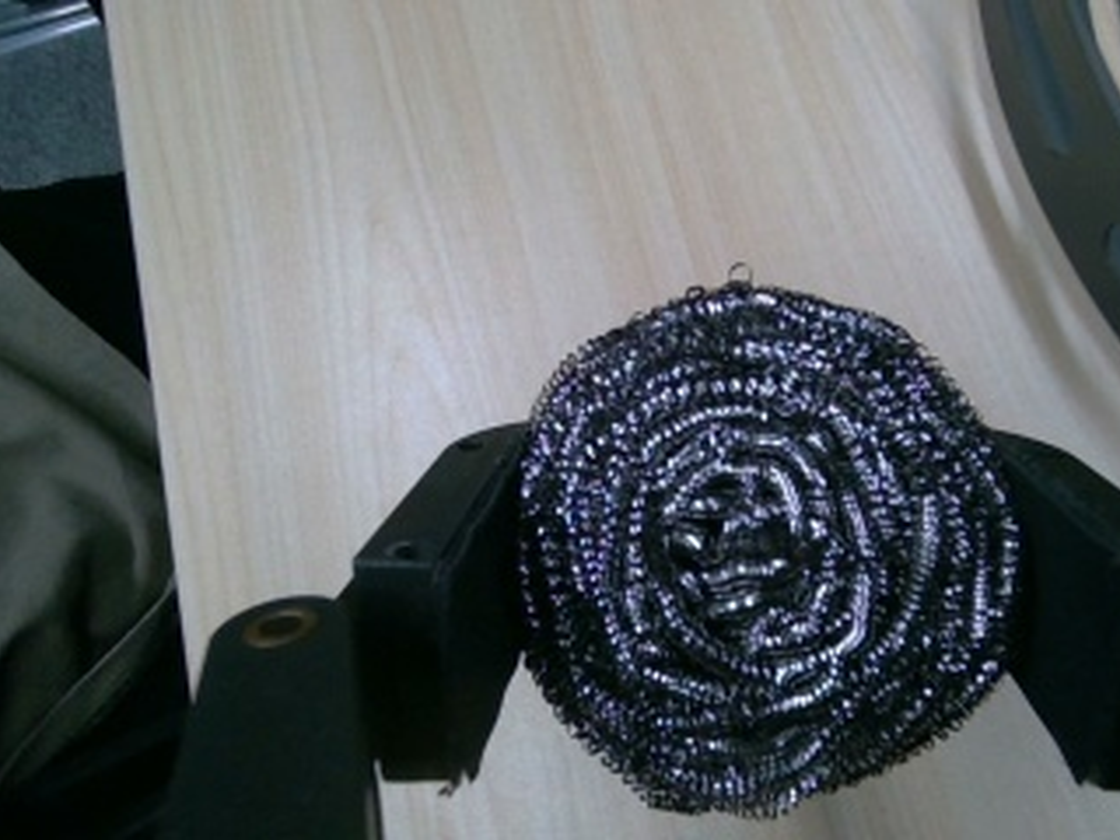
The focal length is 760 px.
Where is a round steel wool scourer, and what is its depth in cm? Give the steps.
Pixel: (771, 540)
Edges: (523, 549), (1016, 549)
Span in the image = 1016 - 523 = 493 px
True span ≈ 5.3 cm
Distance from the camera = focal length · true span / span in the image = 760 · 5.3 / 493 = 8.2 cm
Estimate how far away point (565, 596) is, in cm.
8.2
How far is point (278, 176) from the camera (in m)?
0.212
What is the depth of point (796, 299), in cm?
8.2
